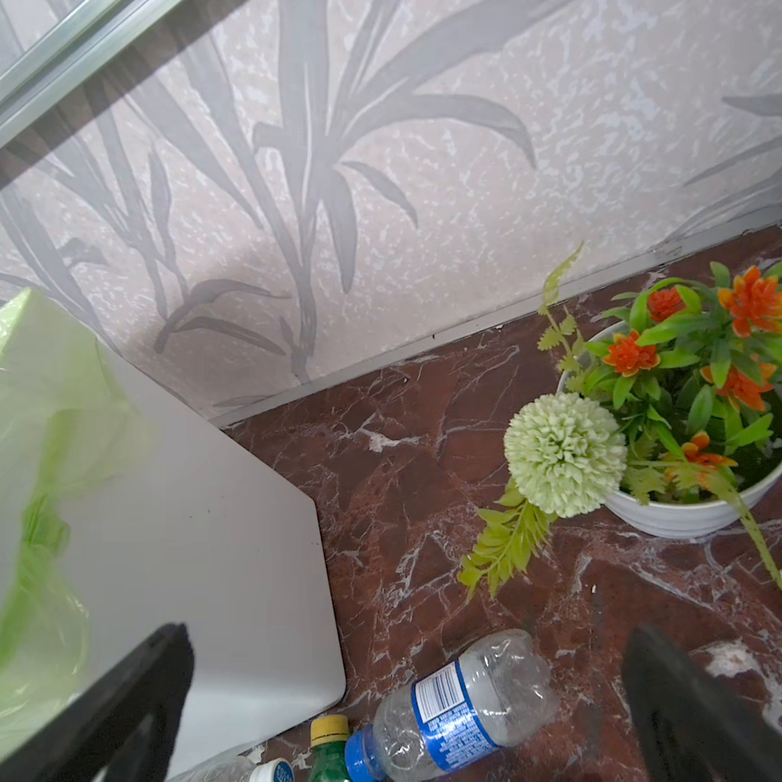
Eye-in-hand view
1. Are my fingertips within 20 inches of the flower pot at (666, 519)?
yep
2. Is the yellow-capped green bottle at (332, 734) on the gripper's right or left side? Use a full sentence.
In the photo, the yellow-capped green bottle at (332, 734) is found to the left of the gripper.
3. For this image, determine the depth of the yellow-capped green bottle at (332, 734). Use a full sentence.
In camera coordinates, the yellow-capped green bottle at (332, 734) has a depth of 13.3 inches.
4. Would the jaws have to travel up or down in the wrist-cam image to be aimed directly at the yellow-capped green bottle at (332, 734)? Use a full sentence.
Judging by the wrist camera, the tool tip reaches alignment with the yellow-capped green bottle at (332, 734) by moving down.
